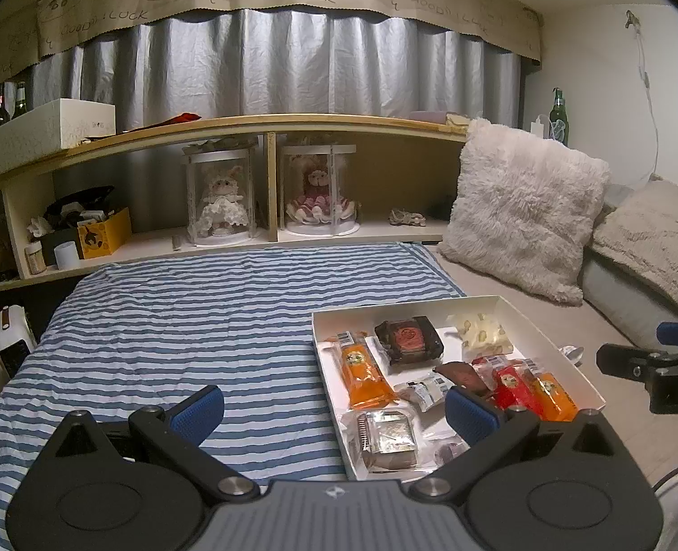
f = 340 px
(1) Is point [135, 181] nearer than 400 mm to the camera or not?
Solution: No
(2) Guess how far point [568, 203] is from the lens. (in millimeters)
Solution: 587
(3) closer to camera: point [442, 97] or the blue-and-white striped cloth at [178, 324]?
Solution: blue-and-white striped cloth at [178, 324]
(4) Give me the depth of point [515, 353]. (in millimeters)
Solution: 454
